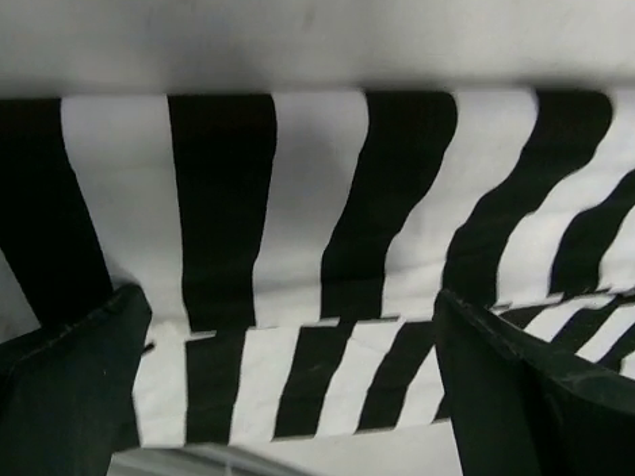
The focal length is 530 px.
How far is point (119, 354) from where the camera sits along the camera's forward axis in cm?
13.1

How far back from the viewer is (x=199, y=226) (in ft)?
0.430

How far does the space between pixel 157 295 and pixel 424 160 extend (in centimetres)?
8.2

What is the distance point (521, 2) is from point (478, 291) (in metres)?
0.105

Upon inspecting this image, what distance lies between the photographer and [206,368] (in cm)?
19.2

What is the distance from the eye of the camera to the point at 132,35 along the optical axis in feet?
0.302

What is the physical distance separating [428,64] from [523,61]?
2.1 centimetres

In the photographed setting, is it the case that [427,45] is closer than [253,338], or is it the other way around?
[427,45]

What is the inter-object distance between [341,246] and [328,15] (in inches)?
2.69

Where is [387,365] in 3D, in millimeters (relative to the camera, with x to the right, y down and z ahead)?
(29, 53, 221)

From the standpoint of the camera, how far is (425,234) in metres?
0.153

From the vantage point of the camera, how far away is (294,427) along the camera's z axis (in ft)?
0.820

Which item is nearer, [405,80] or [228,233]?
[405,80]

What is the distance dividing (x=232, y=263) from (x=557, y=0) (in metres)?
0.097

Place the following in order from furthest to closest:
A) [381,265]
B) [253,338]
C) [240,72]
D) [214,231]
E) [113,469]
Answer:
1. [113,469]
2. [253,338]
3. [381,265]
4. [214,231]
5. [240,72]

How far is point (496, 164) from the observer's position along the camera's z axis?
131 millimetres

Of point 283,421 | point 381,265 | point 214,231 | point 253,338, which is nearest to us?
point 214,231

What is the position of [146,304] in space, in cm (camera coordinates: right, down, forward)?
(-4.9, 1.9, 15.3)

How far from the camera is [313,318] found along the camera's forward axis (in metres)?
0.172

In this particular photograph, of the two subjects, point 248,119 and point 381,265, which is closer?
point 248,119

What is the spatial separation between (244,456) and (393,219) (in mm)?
201

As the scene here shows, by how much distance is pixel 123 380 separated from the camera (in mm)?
134

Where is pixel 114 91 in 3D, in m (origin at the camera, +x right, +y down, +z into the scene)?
(-0.039, -0.028, 0.100)
